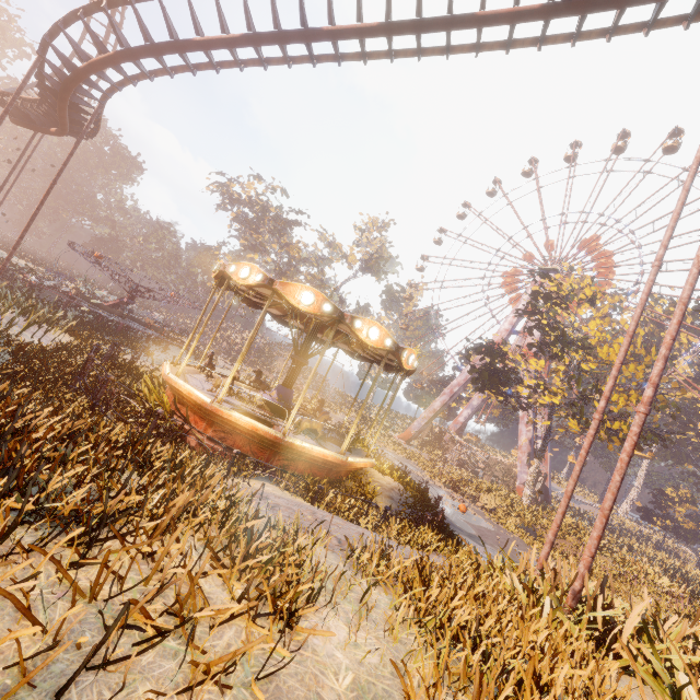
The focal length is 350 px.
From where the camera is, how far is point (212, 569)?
3104 millimetres

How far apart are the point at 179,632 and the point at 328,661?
1144 millimetres

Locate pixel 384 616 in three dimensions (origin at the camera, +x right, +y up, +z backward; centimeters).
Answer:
(35, -274, -360)

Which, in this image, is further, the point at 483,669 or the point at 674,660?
the point at 674,660

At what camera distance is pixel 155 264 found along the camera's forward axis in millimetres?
77688

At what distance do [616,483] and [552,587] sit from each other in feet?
6.62

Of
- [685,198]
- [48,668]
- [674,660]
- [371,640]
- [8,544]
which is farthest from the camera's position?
[685,198]

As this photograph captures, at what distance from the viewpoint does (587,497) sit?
69062 mm

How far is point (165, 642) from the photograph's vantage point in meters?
2.21

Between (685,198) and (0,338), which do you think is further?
(0,338)

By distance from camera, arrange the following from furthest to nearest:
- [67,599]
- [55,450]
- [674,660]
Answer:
[674,660], [55,450], [67,599]

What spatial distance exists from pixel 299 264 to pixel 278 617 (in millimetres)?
60448

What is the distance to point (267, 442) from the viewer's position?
356 inches

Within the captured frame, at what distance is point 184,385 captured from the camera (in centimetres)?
949

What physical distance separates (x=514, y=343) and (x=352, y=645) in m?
49.5

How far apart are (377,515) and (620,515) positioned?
6929 centimetres

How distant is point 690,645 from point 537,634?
3.40 m

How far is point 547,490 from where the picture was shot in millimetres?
39812

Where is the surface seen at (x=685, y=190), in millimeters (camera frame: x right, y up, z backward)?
(8254, 3918, -8617)

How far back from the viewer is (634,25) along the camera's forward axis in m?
10.1

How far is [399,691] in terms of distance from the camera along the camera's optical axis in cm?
270

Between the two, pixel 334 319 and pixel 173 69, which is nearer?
pixel 334 319

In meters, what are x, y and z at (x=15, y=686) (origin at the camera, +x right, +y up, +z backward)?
(-1.49, -1.50, -1.56)
